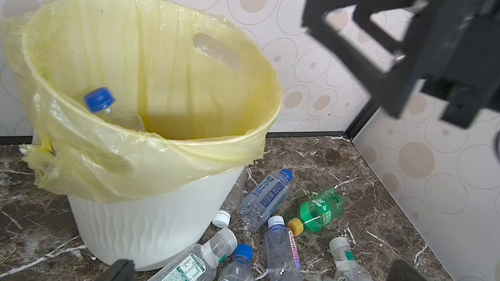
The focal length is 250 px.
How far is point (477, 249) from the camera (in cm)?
64.0
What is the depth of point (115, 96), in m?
0.41
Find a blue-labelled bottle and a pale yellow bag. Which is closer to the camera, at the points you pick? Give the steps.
Blue-labelled bottle: pixel (259, 204), depth ~ 48.6 cm
Pale yellow bag: pixel (181, 67), depth ~ 42.6 cm
Compare the depths: 42.6 < 48.6
Closer: pale yellow bag
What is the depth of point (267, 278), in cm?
45.6
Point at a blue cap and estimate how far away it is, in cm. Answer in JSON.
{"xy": [100, 99], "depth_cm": 31.2}
